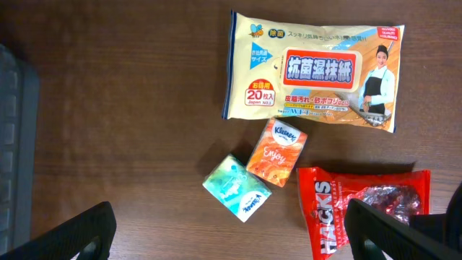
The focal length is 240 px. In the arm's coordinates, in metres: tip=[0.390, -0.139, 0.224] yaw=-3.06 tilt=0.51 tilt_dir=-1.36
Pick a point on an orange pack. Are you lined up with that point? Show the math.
Orange pack: pixel (281, 143)
Where the gripper would land: (242, 164)
Offset right in the picture ≈ 0.049 m
Offset up in the picture ≈ 0.027 m
Picture right, in the arm's axes = (cos(yaw), sin(yaw)) = (cos(-3.06), sin(-3.06)) = (-0.997, -0.082)
Picture up, in the arm's axes = (-sin(yaw), cos(yaw)) = (0.082, -0.997)
Move = offset right × picture right + offset up × picture up = 0.049 × (-0.997, -0.082) + 0.027 × (0.082, -0.997) = (-0.047, -0.031) m
Target = tip + move = (0.390, -0.139) + (-0.047, -0.031) = (0.343, -0.170) m
Length of the move = √((-0.047)² + (-0.031)²) = 0.056 m
Lined up (within 0.02 m)? 0.056 ≥ 0.02, so no
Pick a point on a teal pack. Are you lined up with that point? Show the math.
Teal pack: pixel (234, 186)
Where the gripper would land: (242, 164)
Offset right in the picture ≈ -0.009 m
Offset up in the picture ≈ -0.027 m
Picture right, in the arm's axes = (cos(yaw), sin(yaw)) = (cos(-3.06), sin(-3.06)) = (-0.997, -0.082)
Picture up, in the arm's axes = (-sin(yaw), cos(yaw)) = (0.082, -0.997)
Move = offset right × picture right + offset up × picture up = -0.009 × (-0.997, -0.082) + (-0.027) × (0.082, -0.997) = (0.007, 0.028) m
Target = tip + move = (0.390, -0.139) + (0.007, 0.028) = (0.397, -0.111) m
Length of the move = √(0.007² + 0.028²) = 0.029 m
Lined up (within 0.02 m)? 0.029 ≥ 0.02, so no
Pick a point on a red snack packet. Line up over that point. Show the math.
Red snack packet: pixel (395, 193)
Where the gripper would land: (242, 164)
Offset right in the picture ≈ 0.181 m
Offset up in the picture ≈ -0.032 m
Picture right, in the arm's axes = (cos(yaw), sin(yaw)) = (cos(-3.06), sin(-3.06)) = (-0.997, -0.082)
Picture up, in the arm's axes = (-sin(yaw), cos(yaw)) = (0.082, -0.997)
Move = offset right × picture right + offset up × picture up = 0.181 × (-0.997, -0.082) + (-0.032) × (0.082, -0.997) = (-0.183, 0.017) m
Target = tip + move = (0.390, -0.139) + (-0.183, 0.017) = (0.207, -0.122) m
Length of the move = √((-0.183)² + 0.017²) = 0.184 m
Lined up before the move (within 0.02 m)? 0.184 ≥ 0.02, so no
